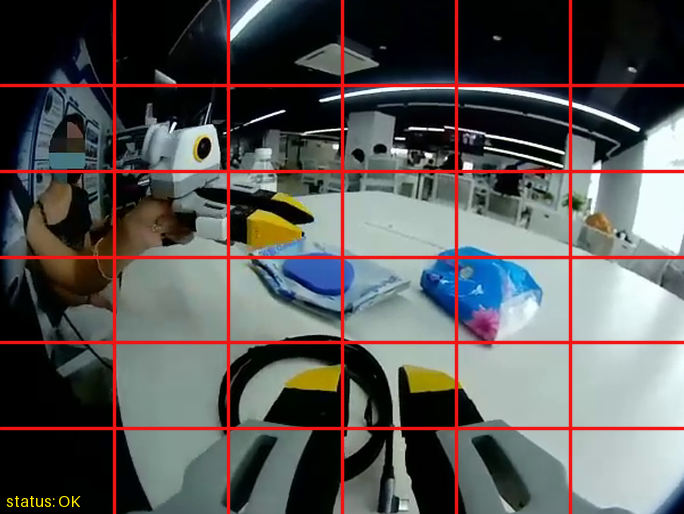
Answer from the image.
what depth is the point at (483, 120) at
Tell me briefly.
The depth of the point at (483, 120) is 3.756 meters.
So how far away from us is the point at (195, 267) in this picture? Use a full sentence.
From the viewpoint of this photo, the point at (195, 267) is 0.340 meters away.
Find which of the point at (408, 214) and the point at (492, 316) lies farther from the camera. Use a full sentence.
Between the point at (408, 214) and the point at (492, 316), the more distant from the lens is the point at (408, 214).
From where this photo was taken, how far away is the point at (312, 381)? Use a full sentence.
Measured from the camera, the point at (312, 381) is 0.092 meters away.
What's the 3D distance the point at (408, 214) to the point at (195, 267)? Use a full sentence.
The distance from the point at (408, 214) to the point at (195, 267) is 0.646 meters.
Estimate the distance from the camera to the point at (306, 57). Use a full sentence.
Along the camera's viewing axis, the point at (306, 57) is 2.610 meters out.
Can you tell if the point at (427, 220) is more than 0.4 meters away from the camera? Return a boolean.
True
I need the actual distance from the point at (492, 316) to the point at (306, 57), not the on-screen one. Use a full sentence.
The point at (492, 316) and the point at (306, 57) are 3.880 meters apart.
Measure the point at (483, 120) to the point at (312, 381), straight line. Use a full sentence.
distance from the point at (483, 120) to the point at (312, 381) is roughly 5.455 meters
